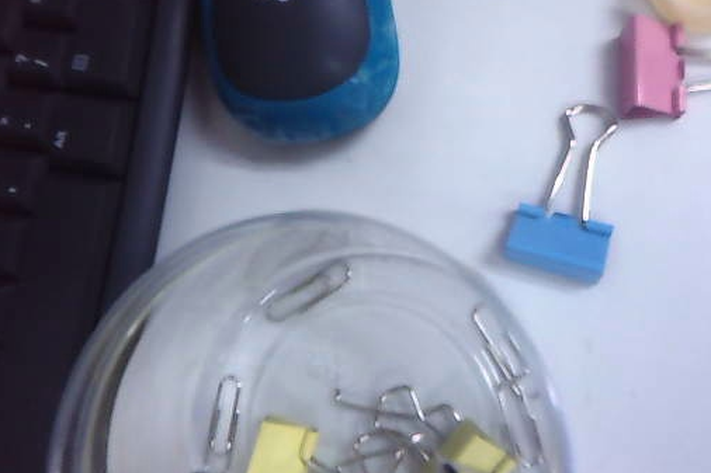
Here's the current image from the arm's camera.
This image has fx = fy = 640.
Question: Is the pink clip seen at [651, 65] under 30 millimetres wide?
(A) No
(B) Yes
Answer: B

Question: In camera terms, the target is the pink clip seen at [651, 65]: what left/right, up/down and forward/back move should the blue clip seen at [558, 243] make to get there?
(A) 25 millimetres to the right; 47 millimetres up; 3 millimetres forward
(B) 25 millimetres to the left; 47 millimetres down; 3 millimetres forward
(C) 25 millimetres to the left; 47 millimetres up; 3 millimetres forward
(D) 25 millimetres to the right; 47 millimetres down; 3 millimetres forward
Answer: A

